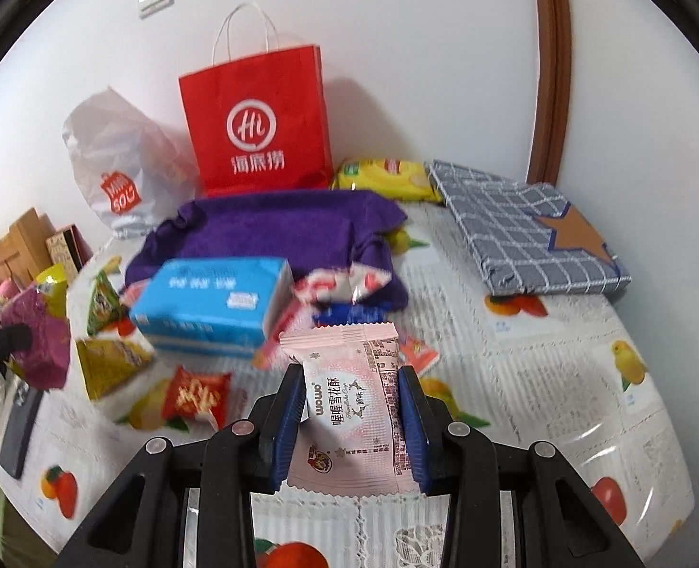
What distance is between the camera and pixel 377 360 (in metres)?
0.115

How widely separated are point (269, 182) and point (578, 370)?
0.497 m

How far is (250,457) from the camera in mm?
66

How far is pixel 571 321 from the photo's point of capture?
0.855 feet

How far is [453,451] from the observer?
0.223ft

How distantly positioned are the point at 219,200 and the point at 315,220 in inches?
7.30

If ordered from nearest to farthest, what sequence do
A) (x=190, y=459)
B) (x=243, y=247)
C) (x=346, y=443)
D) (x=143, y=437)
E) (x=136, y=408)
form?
(x=190, y=459) → (x=346, y=443) → (x=143, y=437) → (x=136, y=408) → (x=243, y=247)

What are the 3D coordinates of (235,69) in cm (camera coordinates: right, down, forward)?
(-16.7, -31.9, 32.5)

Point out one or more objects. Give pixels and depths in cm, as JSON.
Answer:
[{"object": "small red packet", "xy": [198, 396], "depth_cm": 20.1}, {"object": "white plastic bag", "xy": [117, 179], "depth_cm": 38.3}, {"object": "yellow bag", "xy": [384, 177], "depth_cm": 47.0}, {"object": "table", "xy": [560, 365], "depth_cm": 22.2}, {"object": "red paper bag", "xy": [260, 127], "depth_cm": 39.2}, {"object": "purple towel", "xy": [274, 232], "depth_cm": 41.7}]

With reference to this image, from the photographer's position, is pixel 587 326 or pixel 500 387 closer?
pixel 500 387

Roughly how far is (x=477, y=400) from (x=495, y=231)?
0.773 feet

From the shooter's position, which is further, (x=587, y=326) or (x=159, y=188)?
(x=159, y=188)

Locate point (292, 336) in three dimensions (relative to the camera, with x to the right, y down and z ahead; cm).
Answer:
(-2.4, 2.3, 12.4)

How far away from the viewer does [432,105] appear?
18.91 inches

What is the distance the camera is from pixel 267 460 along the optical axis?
0.065 metres

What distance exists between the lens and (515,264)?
11.77 inches

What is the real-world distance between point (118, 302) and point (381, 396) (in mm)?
362

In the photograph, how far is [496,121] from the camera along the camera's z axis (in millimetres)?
490
